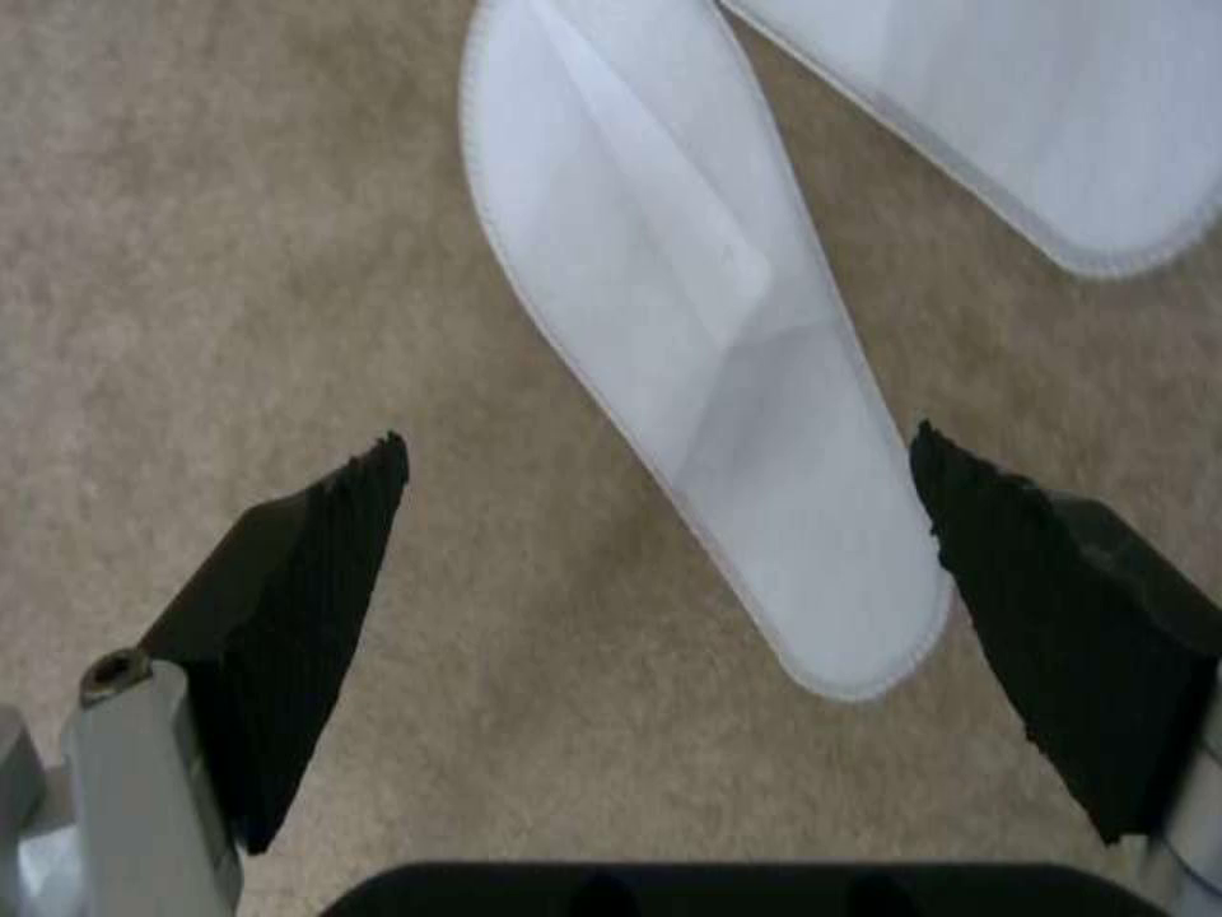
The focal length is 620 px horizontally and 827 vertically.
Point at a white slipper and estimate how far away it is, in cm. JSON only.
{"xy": [638, 201], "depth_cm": 25.2}
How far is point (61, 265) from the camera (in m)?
0.276
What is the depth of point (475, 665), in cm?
31.1
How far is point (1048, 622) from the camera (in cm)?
9.0
